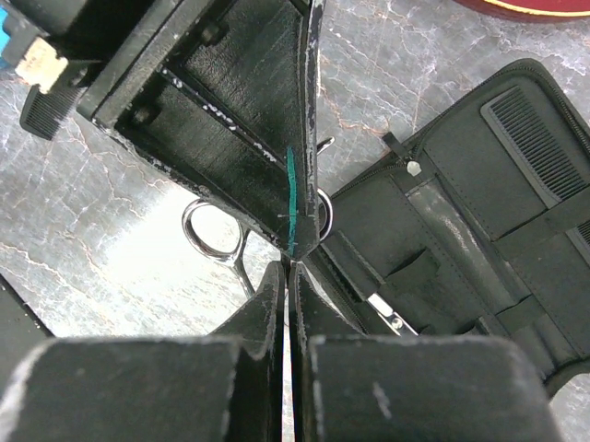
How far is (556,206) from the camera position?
0.249 metres

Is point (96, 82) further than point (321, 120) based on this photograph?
No

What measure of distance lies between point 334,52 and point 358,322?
209 mm

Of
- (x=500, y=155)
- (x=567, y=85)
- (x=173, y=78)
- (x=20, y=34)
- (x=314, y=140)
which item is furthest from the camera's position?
(x=567, y=85)

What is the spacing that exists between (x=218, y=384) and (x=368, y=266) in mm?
252

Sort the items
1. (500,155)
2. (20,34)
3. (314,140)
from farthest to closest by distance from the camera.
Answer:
1. (500,155)
2. (314,140)
3. (20,34)

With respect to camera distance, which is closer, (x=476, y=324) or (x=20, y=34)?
(x=20, y=34)

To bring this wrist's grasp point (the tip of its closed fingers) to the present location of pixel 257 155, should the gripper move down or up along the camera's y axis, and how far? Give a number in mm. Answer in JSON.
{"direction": "up", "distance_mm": 42}

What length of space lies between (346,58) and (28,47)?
0.249 m

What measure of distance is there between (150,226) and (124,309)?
2.81 inches

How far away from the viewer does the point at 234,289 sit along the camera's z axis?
0.287 metres

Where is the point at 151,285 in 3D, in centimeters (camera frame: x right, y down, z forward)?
(-11.4, 5.2, 28.9)

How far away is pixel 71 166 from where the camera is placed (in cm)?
29.0

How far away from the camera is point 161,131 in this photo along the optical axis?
105mm

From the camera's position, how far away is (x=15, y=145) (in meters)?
0.291

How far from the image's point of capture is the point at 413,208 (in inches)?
10.79

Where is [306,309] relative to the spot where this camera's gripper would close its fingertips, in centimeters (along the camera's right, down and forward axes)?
(0.5, 0.2, -5.4)

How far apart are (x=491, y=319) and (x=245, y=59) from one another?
268mm

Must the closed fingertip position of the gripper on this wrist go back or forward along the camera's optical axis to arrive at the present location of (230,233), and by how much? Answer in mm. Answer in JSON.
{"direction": "forward", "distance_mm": 137}

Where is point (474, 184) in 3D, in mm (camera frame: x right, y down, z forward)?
(133, -27, 264)

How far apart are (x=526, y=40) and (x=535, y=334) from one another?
22.7 cm

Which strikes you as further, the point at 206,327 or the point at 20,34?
the point at 206,327

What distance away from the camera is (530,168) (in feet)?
0.817

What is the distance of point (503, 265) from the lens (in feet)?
0.890

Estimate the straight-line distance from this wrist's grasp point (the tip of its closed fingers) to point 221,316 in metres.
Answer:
0.159

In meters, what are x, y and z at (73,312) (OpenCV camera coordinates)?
(-0.180, 0.074, 0.291)

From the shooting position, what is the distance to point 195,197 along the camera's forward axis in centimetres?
28.7
